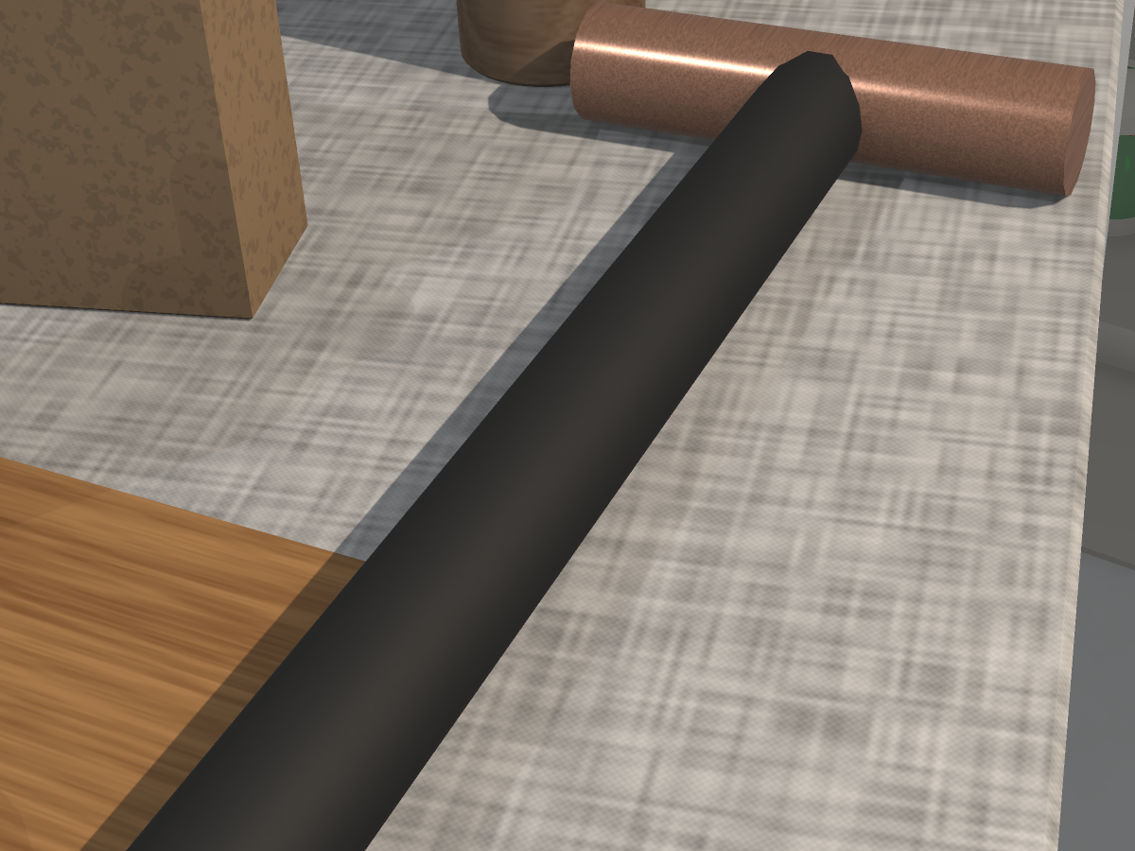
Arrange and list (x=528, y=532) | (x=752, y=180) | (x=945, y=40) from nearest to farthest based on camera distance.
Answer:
(x=528, y=532)
(x=752, y=180)
(x=945, y=40)

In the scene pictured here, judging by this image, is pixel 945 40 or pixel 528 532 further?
pixel 945 40

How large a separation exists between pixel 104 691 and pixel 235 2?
0.137 metres

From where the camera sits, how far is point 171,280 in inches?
15.44

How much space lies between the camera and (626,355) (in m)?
0.334

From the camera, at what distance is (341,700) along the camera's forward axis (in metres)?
0.267

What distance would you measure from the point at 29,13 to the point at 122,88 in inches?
0.82

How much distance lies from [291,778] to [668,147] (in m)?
0.225

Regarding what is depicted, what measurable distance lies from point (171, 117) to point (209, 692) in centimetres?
11.9

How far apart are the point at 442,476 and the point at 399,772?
0.056m

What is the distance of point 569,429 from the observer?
318mm

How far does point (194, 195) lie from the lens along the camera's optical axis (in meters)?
0.380

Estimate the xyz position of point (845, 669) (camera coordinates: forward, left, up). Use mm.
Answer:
(303, -42, -37)

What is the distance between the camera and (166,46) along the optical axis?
0.362 m

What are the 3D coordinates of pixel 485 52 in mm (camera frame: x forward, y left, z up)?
(474, 19, 89)

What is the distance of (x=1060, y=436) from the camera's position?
1.146ft

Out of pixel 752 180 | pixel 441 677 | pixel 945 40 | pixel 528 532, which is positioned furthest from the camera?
pixel 945 40

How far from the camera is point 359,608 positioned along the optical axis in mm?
281

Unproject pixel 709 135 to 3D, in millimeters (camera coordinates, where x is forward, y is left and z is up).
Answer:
(440, -31, 64)

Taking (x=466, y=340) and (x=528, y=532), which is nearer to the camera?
(x=528, y=532)

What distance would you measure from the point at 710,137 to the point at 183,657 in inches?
7.35

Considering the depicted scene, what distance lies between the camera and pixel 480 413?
0.364m

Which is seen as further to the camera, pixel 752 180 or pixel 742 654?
pixel 752 180
